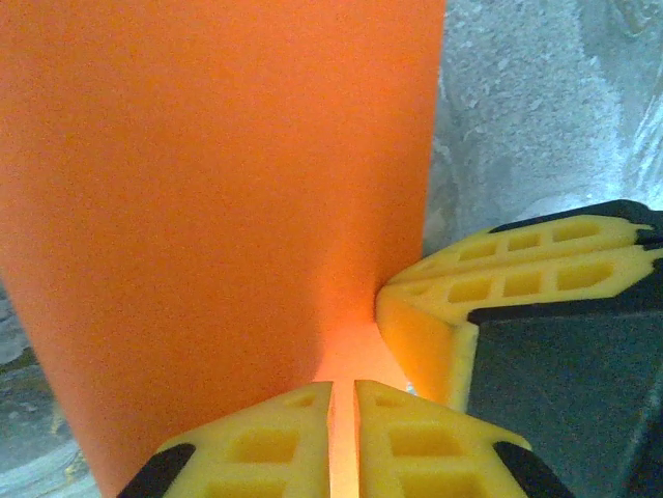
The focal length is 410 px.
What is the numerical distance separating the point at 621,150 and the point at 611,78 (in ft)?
0.130

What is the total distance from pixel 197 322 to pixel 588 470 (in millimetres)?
84

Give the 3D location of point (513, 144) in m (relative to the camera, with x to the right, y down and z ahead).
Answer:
(0.055, -0.032, 0.125)

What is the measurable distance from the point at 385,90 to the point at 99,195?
0.060 meters

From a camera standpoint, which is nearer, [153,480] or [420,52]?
[153,480]

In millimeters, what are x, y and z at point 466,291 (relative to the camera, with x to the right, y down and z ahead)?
(31, 10, 98)

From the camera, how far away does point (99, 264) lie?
67 millimetres

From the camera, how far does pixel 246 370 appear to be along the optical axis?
0.095 metres

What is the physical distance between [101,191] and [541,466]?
7.6 cm

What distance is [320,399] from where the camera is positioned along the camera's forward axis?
0.257ft

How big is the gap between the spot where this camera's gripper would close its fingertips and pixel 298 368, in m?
0.018

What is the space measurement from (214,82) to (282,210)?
28mm

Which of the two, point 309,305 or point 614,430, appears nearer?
point 614,430

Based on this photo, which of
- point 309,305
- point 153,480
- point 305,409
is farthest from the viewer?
point 309,305

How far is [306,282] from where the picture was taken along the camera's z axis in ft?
0.314

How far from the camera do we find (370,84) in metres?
0.085

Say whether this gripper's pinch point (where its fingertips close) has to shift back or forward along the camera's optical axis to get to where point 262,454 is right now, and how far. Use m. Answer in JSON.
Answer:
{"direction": "back", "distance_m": 0.022}

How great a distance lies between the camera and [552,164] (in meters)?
0.142

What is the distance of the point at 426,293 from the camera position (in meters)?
0.100

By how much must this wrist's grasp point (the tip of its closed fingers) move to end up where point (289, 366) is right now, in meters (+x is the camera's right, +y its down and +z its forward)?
(-0.013, -0.005, 0.011)

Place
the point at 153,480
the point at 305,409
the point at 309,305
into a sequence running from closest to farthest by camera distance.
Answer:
the point at 153,480
the point at 305,409
the point at 309,305

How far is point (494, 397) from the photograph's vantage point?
0.274 ft

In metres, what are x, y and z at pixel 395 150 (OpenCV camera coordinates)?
(0.014, -0.023, 0.097)

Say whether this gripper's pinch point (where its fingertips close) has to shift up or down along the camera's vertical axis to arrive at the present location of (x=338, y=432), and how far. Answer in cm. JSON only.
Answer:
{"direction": "down", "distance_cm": 2.5}

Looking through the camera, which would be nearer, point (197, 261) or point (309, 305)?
point (197, 261)

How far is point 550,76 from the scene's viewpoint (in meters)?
0.122

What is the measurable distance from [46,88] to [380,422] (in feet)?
0.232
